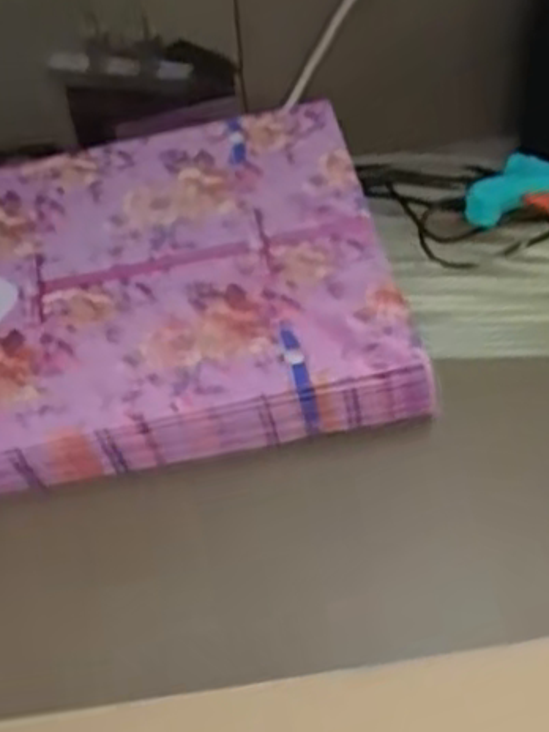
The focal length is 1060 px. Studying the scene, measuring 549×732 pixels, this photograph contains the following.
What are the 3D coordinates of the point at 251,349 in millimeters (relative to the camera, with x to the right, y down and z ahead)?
(-14, -10, 650)

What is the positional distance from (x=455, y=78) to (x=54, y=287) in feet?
1.24

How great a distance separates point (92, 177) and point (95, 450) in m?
0.26

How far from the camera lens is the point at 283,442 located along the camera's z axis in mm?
651

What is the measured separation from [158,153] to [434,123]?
25.0cm

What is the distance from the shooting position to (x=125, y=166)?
80.3cm

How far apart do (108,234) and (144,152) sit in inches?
3.67

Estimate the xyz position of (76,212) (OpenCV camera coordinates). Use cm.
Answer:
(-14.6, -11.4, 78.3)

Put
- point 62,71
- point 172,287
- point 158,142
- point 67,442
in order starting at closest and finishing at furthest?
point 67,442, point 172,287, point 158,142, point 62,71

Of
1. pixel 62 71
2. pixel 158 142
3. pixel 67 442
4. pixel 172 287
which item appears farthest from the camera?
pixel 62 71

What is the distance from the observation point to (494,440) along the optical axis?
2.215 ft

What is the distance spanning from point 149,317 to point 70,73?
1.34 metres

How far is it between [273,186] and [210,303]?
12.5 cm

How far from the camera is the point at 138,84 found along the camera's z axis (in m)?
1.85

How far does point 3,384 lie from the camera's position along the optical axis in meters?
0.67

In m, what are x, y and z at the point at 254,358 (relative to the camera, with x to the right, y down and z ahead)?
(-0.012, -0.004, 0.636)

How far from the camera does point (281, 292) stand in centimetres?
68.9

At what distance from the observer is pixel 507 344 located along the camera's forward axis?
2.381ft

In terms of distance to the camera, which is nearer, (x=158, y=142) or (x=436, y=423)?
(x=436, y=423)

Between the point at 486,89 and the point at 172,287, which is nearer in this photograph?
the point at 172,287

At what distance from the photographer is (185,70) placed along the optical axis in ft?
5.99

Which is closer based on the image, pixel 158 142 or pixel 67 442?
pixel 67 442

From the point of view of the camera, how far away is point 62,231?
77.4 cm
